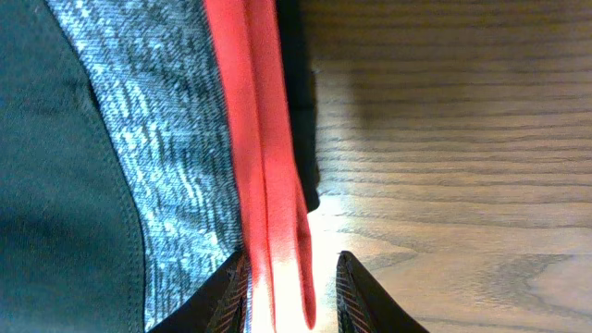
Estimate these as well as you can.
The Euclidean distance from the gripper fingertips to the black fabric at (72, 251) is 114 mm.
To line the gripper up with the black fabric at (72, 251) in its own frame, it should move 105 mm left and 24 mm down.
